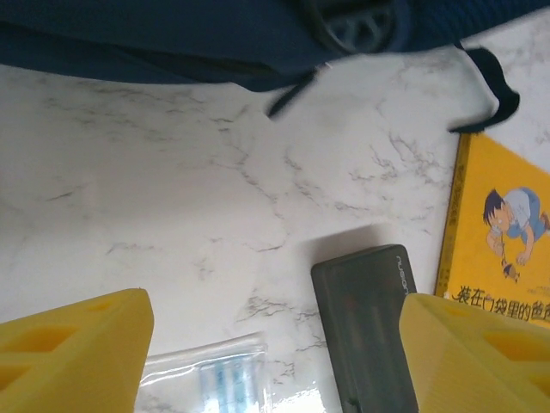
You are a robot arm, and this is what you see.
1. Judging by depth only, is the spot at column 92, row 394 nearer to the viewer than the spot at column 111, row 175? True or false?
true
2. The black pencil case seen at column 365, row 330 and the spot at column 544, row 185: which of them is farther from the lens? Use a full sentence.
Comparing how far the black pencil case seen at column 365, row 330 and the spot at column 544, row 185 are from the camera, the farther is the spot at column 544, row 185.
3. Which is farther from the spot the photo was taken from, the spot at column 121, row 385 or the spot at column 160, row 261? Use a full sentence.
Between the spot at column 121, row 385 and the spot at column 160, row 261, the greater distance from the camera belongs to the spot at column 160, row 261.
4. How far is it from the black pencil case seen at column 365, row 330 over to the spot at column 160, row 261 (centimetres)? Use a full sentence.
The Euclidean distance from the black pencil case seen at column 365, row 330 to the spot at column 160, row 261 measures 13.7 cm.
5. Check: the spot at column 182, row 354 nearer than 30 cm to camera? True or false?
true
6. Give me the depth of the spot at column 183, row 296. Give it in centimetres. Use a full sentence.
The spot at column 183, row 296 sits 20.1 cm from the camera.
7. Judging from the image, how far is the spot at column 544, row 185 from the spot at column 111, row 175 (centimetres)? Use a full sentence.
The estimated distance from the spot at column 111, row 175 to the spot at column 544, row 185 is 40.3 cm.
